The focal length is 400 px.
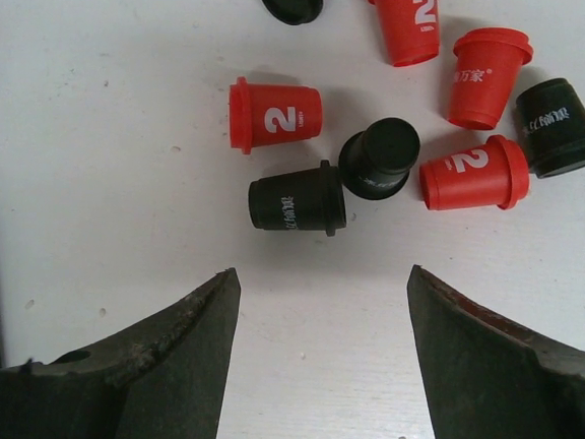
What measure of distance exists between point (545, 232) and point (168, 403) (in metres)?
0.208

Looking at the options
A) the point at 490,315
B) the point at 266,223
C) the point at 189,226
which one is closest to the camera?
the point at 490,315

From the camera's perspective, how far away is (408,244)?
0.209 m

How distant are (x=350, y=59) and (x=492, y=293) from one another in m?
0.145

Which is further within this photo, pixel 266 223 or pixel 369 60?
pixel 369 60

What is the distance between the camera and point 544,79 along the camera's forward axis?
212mm

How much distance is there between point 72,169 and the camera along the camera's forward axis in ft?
0.695

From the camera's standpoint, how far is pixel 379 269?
8.19 inches

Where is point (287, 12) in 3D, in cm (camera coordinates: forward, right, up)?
(20.4, -0.2, 10.6)

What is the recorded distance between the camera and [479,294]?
20.7 cm

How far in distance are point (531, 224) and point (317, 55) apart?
14.6 cm

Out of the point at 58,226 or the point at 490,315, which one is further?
the point at 58,226

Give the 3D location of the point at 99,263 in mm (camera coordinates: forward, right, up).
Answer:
(209, -102, -23)

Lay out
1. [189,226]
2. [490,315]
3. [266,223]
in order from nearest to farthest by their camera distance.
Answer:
[490,315]
[266,223]
[189,226]

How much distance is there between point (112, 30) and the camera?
21.5cm

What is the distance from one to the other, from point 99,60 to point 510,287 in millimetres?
251

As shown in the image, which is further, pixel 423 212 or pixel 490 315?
pixel 423 212

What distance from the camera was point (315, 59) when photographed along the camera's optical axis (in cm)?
21.4

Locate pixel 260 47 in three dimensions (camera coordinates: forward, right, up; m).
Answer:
(0.215, -0.017, 0.093)

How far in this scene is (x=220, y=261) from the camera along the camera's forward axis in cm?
20.9

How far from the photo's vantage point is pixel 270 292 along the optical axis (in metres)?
0.208

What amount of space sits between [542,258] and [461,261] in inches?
1.73

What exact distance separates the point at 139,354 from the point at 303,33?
191mm
